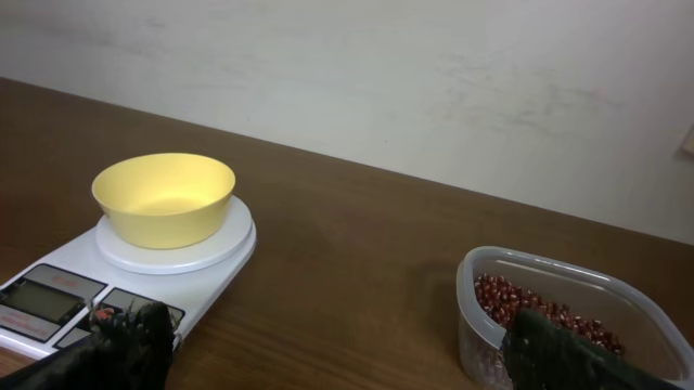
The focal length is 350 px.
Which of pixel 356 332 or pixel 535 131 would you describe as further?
pixel 535 131

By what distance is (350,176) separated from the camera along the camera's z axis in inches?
23.20

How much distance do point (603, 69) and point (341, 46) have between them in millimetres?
380

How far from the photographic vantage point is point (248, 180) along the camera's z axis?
526mm

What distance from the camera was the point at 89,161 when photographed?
506mm

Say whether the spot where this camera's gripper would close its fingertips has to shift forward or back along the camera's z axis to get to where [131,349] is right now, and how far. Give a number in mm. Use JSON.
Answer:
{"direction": "back", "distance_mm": 18}

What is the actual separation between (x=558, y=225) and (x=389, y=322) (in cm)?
36.7

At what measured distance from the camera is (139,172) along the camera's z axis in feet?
1.16

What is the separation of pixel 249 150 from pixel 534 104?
1.530 ft

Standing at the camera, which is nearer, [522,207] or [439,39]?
[439,39]

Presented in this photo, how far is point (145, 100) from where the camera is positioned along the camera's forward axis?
27.79 inches

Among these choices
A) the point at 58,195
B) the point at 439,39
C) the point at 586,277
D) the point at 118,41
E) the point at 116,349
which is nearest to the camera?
the point at 116,349

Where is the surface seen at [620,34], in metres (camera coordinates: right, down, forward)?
(0.368, -0.213, 0.463)

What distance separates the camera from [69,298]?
0.27 m

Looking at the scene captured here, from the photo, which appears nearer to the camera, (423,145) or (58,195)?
(58,195)

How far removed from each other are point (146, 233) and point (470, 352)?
277 millimetres

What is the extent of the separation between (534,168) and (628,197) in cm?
14.8

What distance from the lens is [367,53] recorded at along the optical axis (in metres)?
0.56

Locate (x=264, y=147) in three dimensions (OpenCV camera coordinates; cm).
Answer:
(-14.6, -8.5, 64.3)

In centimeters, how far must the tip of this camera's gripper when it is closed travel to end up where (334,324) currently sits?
23.4

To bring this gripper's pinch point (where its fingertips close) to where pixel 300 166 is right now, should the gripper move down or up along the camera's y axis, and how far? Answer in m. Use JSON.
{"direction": "up", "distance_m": 0.083}

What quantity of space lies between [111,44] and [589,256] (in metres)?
0.89

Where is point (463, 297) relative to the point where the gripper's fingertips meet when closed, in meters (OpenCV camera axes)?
(0.091, 0.043, 0.172)

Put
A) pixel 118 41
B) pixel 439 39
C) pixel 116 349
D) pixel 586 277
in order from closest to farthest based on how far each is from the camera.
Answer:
pixel 116 349, pixel 586 277, pixel 439 39, pixel 118 41

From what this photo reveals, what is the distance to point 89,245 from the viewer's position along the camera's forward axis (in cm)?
32.1

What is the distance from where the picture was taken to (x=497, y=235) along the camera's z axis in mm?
491

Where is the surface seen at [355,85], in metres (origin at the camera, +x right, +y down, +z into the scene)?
(0.018, -0.182, 0.585)
